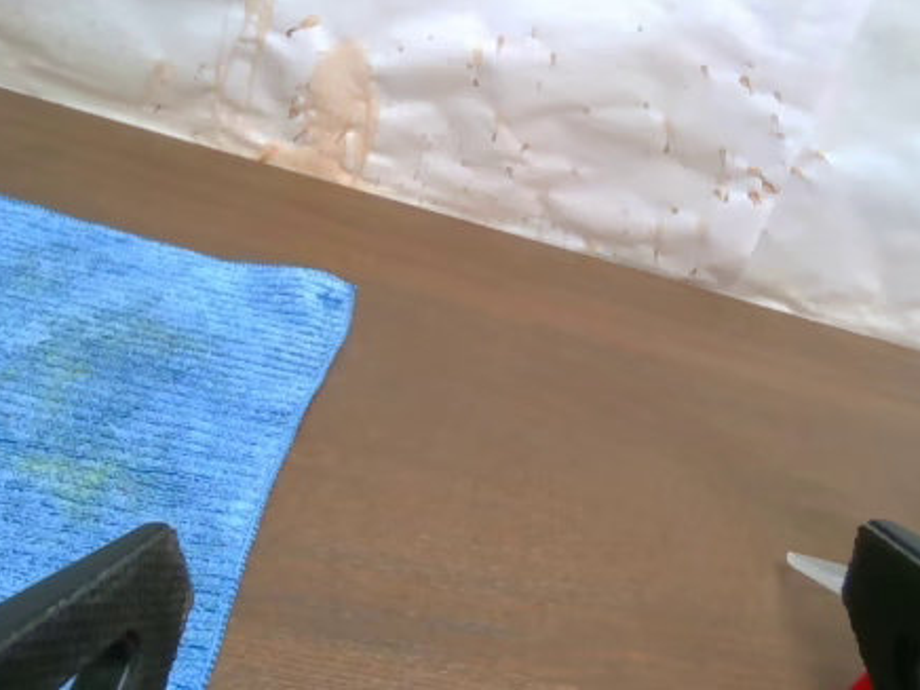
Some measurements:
Input: Which side would I find the cloth @ <85, 363> on relative to my fingers, left or right?
Output: left
Input: how much further does the gripper need to advance to be level with the cloth @ <85, 363>
In cm, please.
Output: 20.3 centimeters
